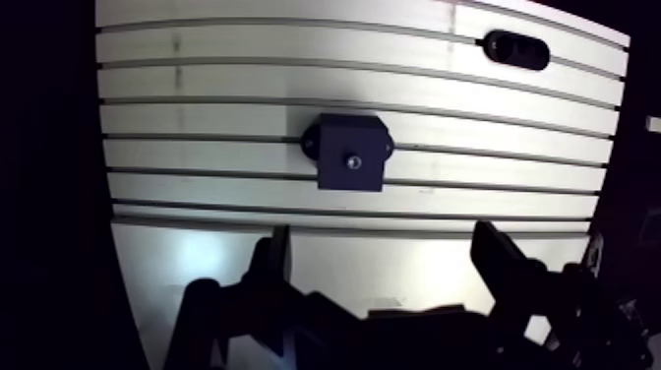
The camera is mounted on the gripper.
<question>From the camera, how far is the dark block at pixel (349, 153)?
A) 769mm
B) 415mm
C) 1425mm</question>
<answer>B)</answer>
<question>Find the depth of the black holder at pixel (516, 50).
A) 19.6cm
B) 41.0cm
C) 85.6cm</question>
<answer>B)</answer>
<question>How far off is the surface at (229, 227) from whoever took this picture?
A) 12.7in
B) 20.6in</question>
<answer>B)</answer>
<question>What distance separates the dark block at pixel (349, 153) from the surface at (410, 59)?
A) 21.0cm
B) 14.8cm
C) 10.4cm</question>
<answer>B)</answer>
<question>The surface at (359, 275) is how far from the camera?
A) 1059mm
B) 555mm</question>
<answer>B)</answer>
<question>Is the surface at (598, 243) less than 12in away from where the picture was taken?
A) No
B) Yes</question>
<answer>A)</answer>
